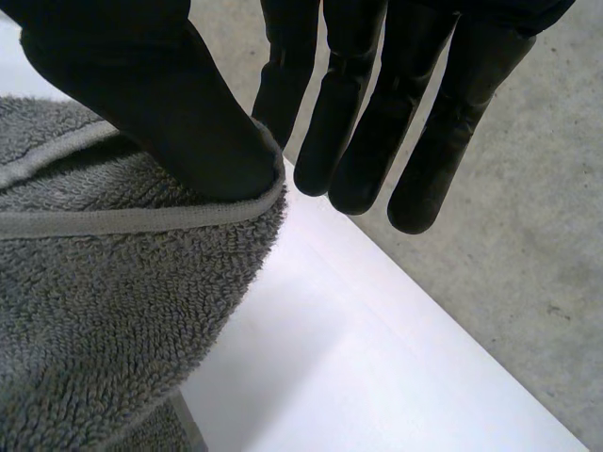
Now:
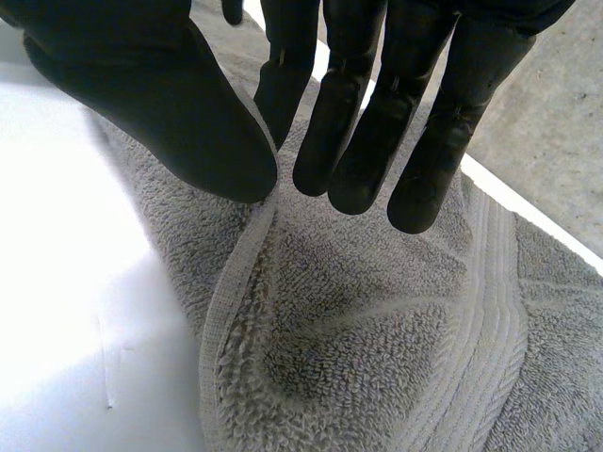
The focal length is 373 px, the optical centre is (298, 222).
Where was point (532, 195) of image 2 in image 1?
[364, 223]
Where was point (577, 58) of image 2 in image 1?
hidden
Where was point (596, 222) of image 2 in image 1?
[413, 250]
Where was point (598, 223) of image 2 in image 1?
[414, 251]
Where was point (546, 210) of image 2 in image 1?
[375, 237]
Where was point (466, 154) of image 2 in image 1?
hidden
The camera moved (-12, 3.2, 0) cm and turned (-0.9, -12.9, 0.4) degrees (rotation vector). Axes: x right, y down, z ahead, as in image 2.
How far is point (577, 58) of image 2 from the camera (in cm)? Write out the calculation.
Match in image 1: hidden, so can't triangulate
Depth by eye ≈ 50.6 cm
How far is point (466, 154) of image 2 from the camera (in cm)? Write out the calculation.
Match in image 1: hidden, so can't triangulate
Depth by eye ≈ 61.3 cm
